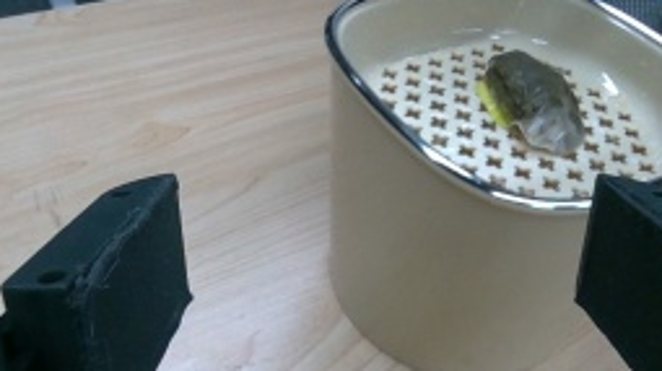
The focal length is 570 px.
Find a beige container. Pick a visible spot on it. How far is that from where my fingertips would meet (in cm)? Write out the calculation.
Where the fingertips would meet: at (375, 206), depth ≈ 10.8 cm
Beige container: at (458, 206), depth ≈ 17.9 cm
Forward = object depth − fingertip depth = 17.9 − 10.8 = 7.1 cm
Right of the fingertips ≈ 2.9 cm
Down from the fingertips ≈ -0.3 cm
Distance = √(forward² + right² + down²) = √(7.1² + 2.9² + (-0.3)²) = 7.7 cm
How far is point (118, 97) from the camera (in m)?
0.380
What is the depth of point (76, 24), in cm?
43.4
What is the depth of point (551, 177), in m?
0.214
